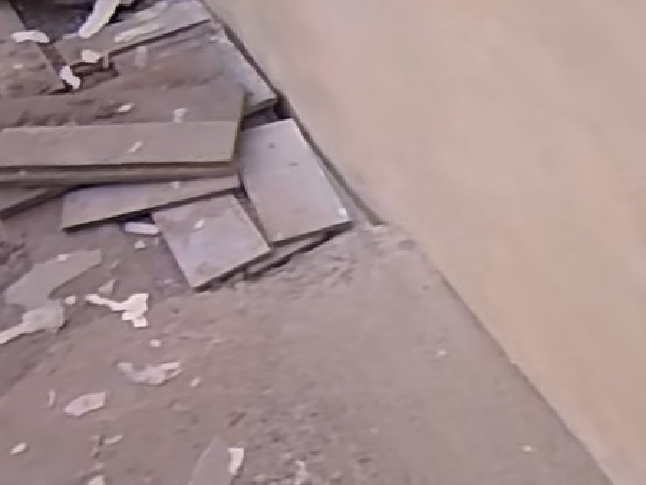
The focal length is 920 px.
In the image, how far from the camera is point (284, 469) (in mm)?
739

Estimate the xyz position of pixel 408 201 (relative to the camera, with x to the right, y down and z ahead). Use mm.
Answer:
(80, -39, 866)

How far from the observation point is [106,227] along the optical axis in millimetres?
980

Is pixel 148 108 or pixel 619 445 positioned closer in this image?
pixel 619 445

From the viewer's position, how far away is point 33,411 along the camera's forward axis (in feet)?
2.629

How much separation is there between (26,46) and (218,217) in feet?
1.495

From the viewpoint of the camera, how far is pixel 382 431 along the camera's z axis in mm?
759

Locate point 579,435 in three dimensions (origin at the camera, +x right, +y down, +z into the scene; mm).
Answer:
(197, 148, 725)

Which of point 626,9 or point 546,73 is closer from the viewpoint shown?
point 626,9

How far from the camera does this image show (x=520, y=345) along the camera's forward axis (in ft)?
2.522

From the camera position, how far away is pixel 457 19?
2.269 ft

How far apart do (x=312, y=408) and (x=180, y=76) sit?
20.25 inches

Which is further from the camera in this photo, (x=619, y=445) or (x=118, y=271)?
(x=118, y=271)

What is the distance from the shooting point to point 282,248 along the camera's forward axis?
924 mm

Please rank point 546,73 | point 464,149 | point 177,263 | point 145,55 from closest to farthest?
point 546,73 → point 464,149 → point 177,263 → point 145,55

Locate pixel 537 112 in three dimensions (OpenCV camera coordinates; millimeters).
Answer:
(149, -91, 638)

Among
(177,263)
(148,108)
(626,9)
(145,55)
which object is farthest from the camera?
(145,55)

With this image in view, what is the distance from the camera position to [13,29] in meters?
1.249

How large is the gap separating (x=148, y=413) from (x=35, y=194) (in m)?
0.351

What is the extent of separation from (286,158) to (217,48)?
230 mm

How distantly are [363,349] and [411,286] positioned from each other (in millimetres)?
85

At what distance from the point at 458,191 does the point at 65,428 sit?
0.388 metres

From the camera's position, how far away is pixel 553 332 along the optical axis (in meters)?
0.715
